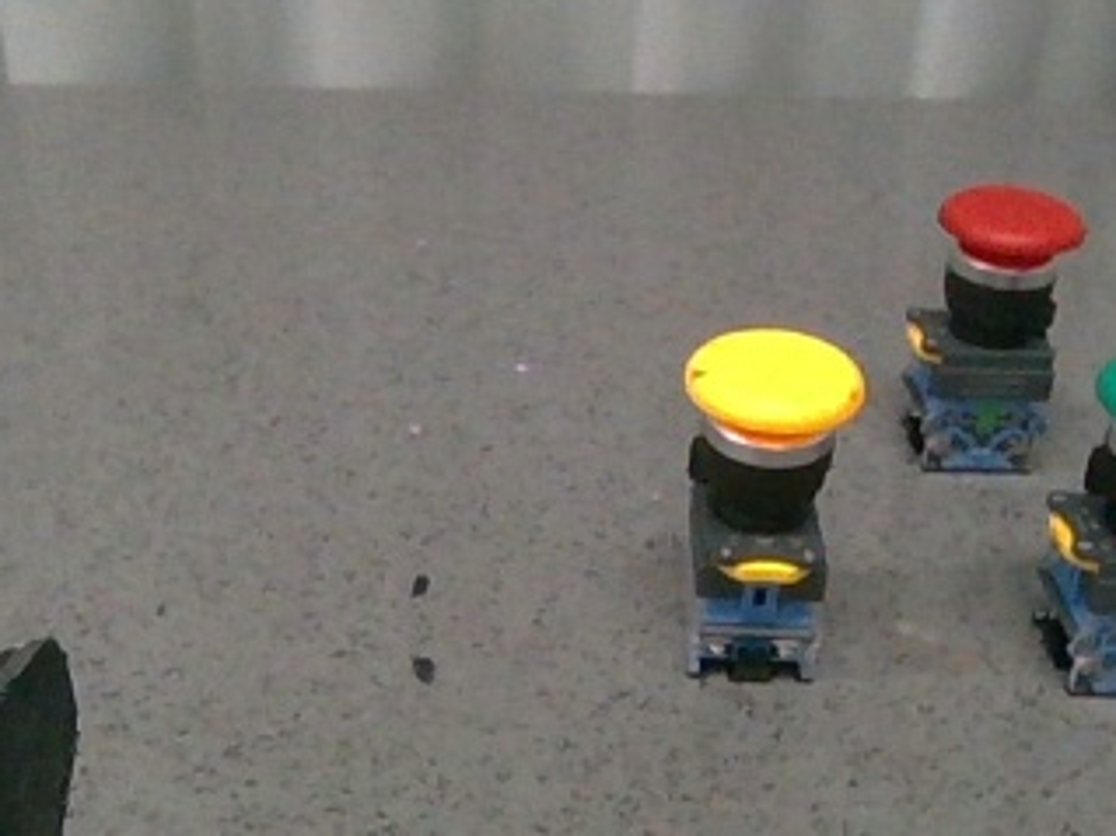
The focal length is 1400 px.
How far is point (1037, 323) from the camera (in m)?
0.38
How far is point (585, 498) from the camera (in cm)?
38.6
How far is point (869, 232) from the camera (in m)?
0.55
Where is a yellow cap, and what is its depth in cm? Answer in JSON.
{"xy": [792, 386], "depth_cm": 29.3}
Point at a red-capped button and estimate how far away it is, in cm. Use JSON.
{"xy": [1009, 229], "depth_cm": 36.5}
